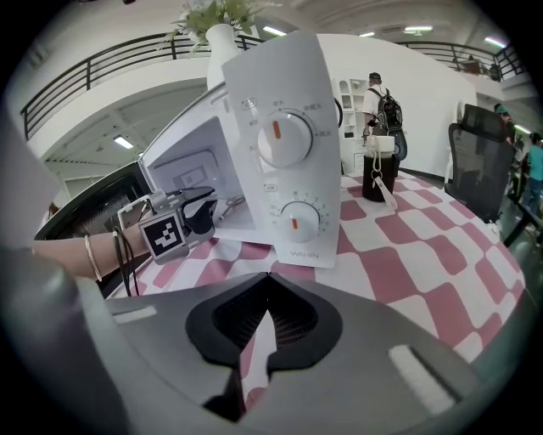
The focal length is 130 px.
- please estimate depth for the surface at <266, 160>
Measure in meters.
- 0.088 m.
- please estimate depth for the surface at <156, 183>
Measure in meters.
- 0.258 m.
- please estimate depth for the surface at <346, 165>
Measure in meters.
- 2.243 m.
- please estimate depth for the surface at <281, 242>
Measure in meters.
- 0.154 m.
